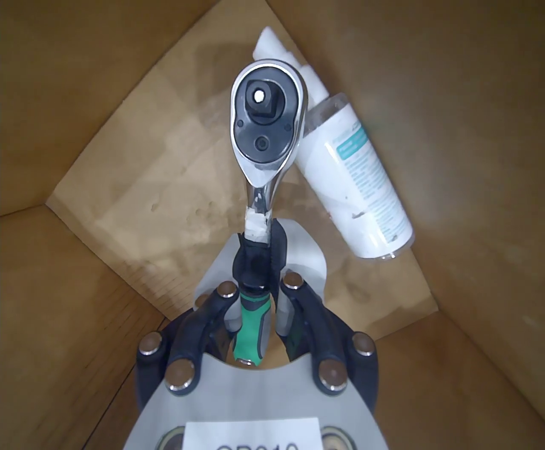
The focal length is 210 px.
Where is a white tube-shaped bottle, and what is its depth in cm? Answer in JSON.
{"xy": [337, 160], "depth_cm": 10.7}
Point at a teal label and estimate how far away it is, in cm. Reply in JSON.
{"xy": [356, 141], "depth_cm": 10.6}
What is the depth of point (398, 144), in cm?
9.2
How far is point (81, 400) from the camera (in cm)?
11.6
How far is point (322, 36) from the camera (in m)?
0.09
